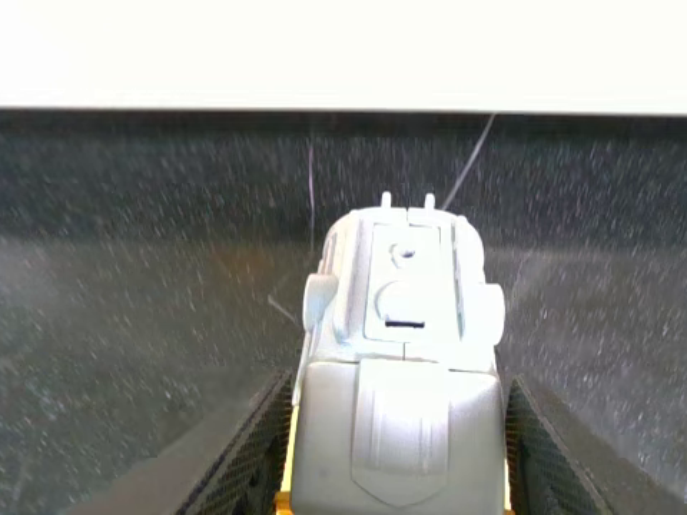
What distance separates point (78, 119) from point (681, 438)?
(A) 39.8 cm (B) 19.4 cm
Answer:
(A)
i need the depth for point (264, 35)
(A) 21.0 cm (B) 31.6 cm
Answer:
(A)
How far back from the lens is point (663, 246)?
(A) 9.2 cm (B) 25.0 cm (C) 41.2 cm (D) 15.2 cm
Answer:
(B)
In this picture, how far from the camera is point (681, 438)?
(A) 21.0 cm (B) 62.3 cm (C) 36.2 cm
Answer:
(A)
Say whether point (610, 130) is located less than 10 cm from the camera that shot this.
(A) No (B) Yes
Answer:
(A)
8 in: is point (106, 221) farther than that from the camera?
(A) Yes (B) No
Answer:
(A)
